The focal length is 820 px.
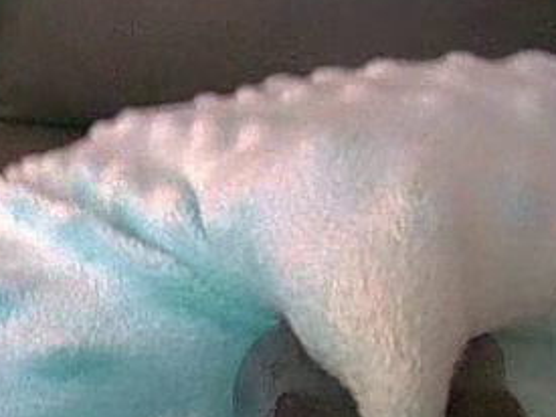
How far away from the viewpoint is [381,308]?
76mm

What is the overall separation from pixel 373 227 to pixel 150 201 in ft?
0.15

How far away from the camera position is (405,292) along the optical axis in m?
0.08

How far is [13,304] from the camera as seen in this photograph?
0.374ft

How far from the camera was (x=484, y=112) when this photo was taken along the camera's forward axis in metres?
0.12

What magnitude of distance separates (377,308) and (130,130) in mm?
88

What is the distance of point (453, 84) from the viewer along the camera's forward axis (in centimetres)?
14.0

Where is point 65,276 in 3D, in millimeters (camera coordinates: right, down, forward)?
(-31, 10, 117)

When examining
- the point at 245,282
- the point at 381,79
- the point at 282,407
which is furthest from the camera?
the point at 381,79

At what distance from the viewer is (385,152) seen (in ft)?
0.32

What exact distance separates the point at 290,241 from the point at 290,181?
0.45 inches

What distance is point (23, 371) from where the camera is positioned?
0.10 meters

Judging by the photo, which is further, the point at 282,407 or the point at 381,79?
the point at 381,79

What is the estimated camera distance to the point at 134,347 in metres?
0.10

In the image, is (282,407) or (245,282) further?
(245,282)

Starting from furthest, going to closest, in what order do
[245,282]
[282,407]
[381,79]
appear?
[381,79] > [245,282] > [282,407]

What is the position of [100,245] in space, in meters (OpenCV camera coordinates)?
(-0.026, 0.006, 0.120)

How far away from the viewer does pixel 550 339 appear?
0.12 metres

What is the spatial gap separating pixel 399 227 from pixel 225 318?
32 mm

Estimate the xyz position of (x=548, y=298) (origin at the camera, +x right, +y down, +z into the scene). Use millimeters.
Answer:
(36, 12, 108)

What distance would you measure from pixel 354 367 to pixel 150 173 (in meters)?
0.07

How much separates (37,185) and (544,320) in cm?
8.9
